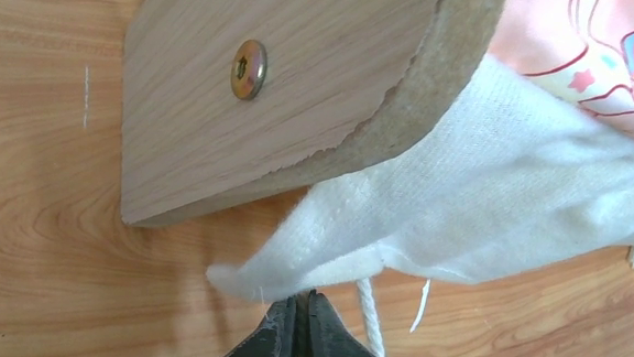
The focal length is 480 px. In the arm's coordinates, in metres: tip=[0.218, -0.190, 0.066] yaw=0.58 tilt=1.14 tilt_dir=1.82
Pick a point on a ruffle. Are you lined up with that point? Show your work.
Ruffle: at (492, 187)
Going straight down, the gripper lands at: (220, 305)
Offset right in the image ≈ 0.049 m
Offset up in the image ≈ 0.038 m
Image right, in the arm's axes = (cos(yaw), sin(yaw)) = (cos(0.58), sin(0.58)) = (0.836, 0.548)
Image up, in the arm's axes = (-sin(yaw), cos(yaw)) = (-0.548, 0.836)
Move = offset right × image right + offset up × image up = 0.049 × (0.836, 0.548) + 0.038 × (-0.548, 0.836) = (0.020, 0.059) m
New position = tip + move = (0.218, -0.190) + (0.020, 0.059) = (0.238, -0.131) m
Length of the move = √(0.020² + 0.059²) = 0.062 m
Lined up (within 0.02 m)? 0.062 ≥ 0.02, so no
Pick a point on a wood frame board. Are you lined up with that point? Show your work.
Wood frame board: at (294, 77)
Going straight down, the gripper lands at: (220, 305)
Offset right in the image ≈ -0.042 m, ignoring height (the point only appears right of the landing spot because of the viewpoint)
Offset up in the image ≈ 0.038 m
Image right, in the arm's axes = (cos(yaw), sin(yaw)) = (cos(0.58), sin(0.58)) = (0.836, 0.548)
Image up, in the arm's axes = (-sin(yaw), cos(yaw)) = (-0.548, 0.836)
Move = offset right × image right + offset up × image up = -0.042 × (0.836, 0.548) + 0.038 × (-0.548, 0.836) = (-0.056, 0.009) m
New position = tip + move = (0.218, -0.190) + (-0.056, 0.009) = (0.162, -0.181) m
Length of the move = √((-0.056)² + 0.009²) = 0.057 m
Lined up (within 0.02 m)? 0.057 ≥ 0.02, so no
